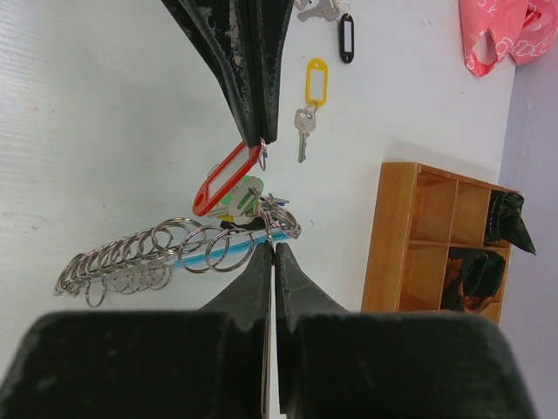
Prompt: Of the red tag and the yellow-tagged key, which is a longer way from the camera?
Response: The yellow-tagged key sits farther back.

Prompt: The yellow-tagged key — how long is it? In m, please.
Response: Around 0.048 m, longest side.

